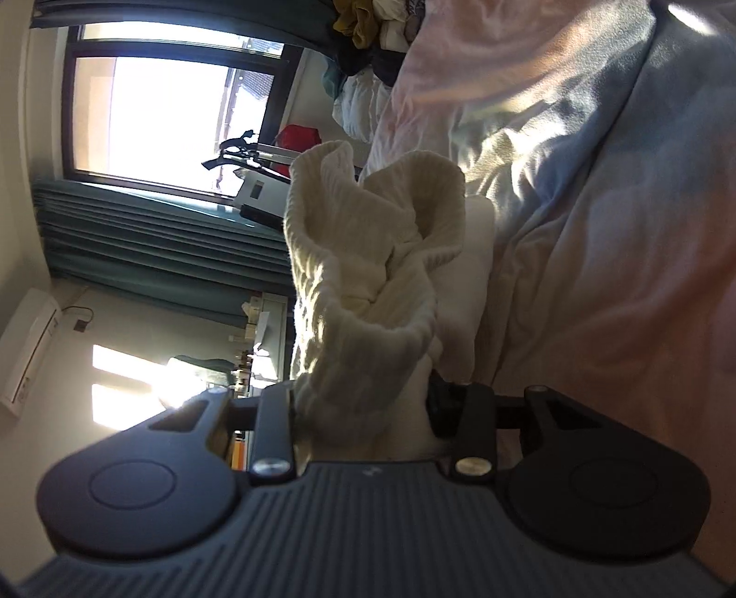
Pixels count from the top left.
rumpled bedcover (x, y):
600,276
